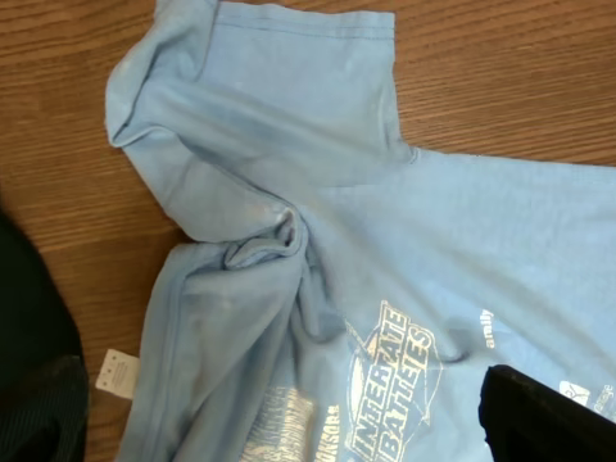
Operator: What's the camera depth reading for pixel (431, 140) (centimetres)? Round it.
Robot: 27 cm
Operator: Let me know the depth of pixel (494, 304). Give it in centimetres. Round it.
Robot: 27 cm
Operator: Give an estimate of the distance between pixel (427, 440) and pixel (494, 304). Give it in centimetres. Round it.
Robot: 10 cm
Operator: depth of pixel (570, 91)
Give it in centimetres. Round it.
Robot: 28 cm
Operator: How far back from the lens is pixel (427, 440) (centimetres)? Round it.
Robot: 27 cm
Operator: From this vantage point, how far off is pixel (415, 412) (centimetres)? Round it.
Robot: 27 cm
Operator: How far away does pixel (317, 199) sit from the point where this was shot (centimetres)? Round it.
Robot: 27 cm
